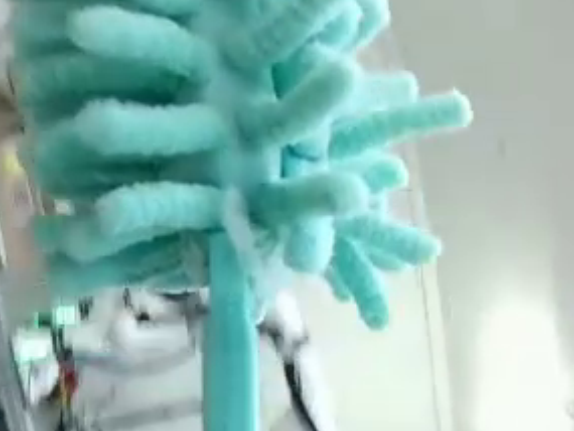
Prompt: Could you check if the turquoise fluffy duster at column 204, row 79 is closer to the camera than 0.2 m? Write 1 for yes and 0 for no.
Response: 1

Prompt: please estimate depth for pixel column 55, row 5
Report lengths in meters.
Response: Approximately 0.118 m.

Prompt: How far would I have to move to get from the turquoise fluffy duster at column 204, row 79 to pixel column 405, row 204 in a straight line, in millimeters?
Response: Looks like 3800 mm.

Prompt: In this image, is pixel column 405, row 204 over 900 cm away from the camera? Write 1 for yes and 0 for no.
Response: 0

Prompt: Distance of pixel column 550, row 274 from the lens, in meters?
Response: It's about 2.708 m away.

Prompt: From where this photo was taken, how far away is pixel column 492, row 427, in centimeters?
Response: Looks like 337.7 cm.

